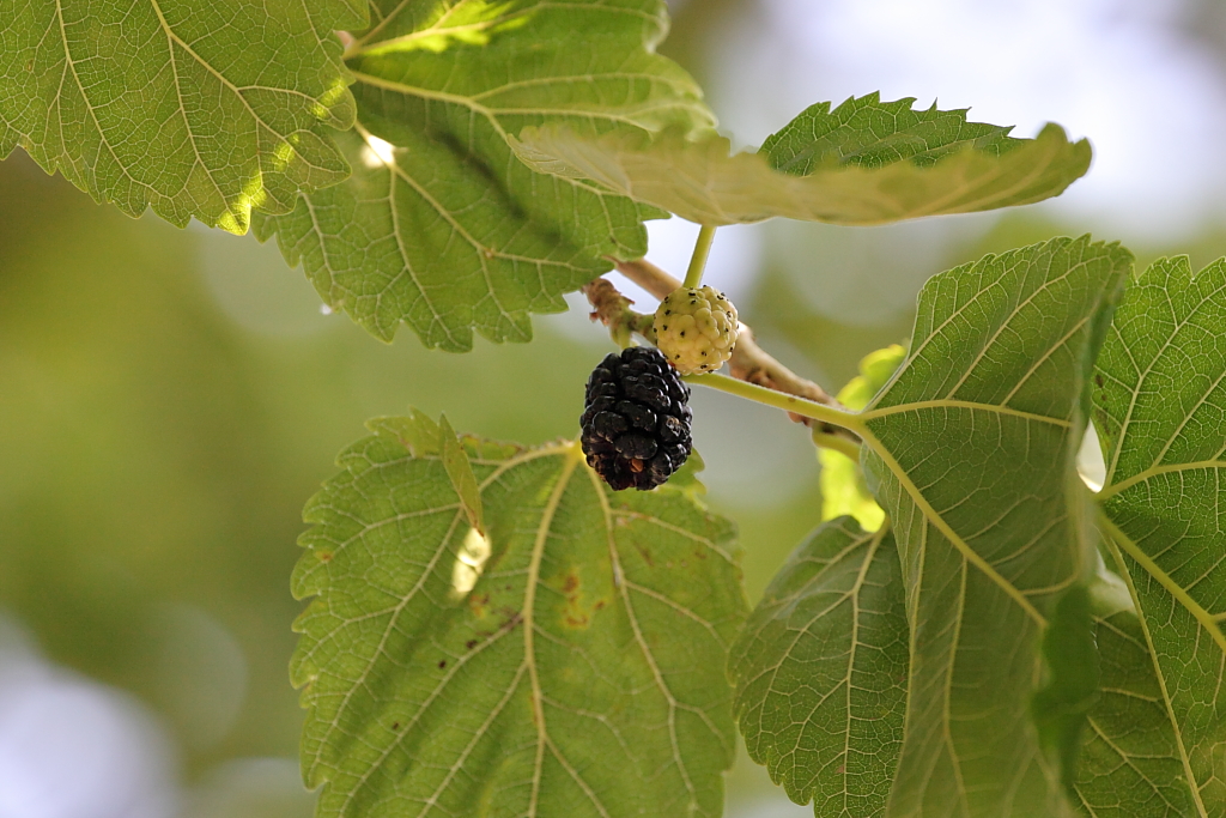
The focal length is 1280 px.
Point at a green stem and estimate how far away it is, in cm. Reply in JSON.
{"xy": [778, 400], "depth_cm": 17.2}
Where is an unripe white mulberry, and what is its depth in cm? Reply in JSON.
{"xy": [697, 328], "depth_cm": 16.6}
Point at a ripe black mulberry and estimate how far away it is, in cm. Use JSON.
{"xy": [635, 419], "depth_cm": 16.3}
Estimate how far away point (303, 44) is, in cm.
15.8
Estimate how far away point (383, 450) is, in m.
0.195
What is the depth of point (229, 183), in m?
0.162
